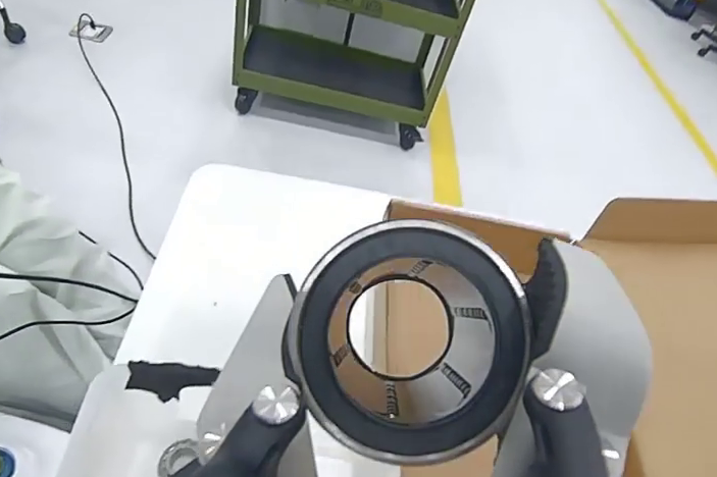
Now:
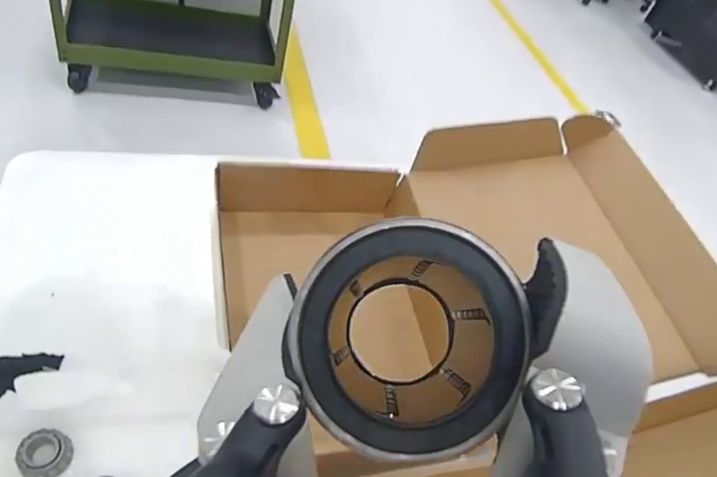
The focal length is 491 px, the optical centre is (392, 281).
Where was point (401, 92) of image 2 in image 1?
[541, 149]
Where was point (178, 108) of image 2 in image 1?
[329, 138]
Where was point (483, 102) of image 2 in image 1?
[625, 170]
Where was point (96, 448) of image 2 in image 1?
hidden
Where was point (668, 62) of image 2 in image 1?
out of view
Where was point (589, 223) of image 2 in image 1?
out of view
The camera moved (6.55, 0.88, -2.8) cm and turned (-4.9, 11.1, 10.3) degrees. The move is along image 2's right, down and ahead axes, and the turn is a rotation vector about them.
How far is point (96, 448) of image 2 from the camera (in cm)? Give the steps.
In image 1: hidden, so can't triangulate
Depth ≈ 38.3 cm
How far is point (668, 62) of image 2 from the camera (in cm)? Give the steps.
In image 1: out of view, so can't triangulate
Depth ≈ 335.9 cm
